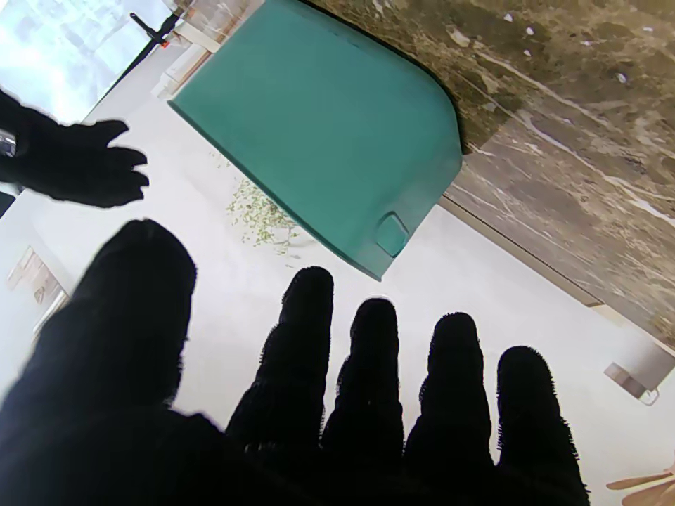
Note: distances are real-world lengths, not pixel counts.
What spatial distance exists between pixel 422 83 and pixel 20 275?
1023 millimetres

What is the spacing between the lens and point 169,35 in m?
0.984

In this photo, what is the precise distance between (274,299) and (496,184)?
17.46 inches

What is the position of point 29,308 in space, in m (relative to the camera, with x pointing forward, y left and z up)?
(0.846, 0.684, -0.124)

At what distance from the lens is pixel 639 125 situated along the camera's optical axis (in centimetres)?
18.8

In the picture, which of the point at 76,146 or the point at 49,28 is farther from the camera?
the point at 49,28

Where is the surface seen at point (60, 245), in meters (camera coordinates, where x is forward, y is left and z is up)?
(0.876, 0.636, 0.017)

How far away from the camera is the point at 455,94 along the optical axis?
0.290 metres

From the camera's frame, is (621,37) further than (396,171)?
No

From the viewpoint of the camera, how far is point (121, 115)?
99.3cm

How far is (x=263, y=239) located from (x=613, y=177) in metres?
0.589

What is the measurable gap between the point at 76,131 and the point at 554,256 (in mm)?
495

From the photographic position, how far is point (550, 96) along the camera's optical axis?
0.217 m

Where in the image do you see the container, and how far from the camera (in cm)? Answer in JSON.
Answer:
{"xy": [334, 133], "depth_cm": 28.1}

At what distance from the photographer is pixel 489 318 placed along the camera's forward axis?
22.31 inches

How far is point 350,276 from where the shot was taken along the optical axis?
0.663m

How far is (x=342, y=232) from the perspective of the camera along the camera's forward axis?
275mm

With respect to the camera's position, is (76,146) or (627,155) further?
(76,146)
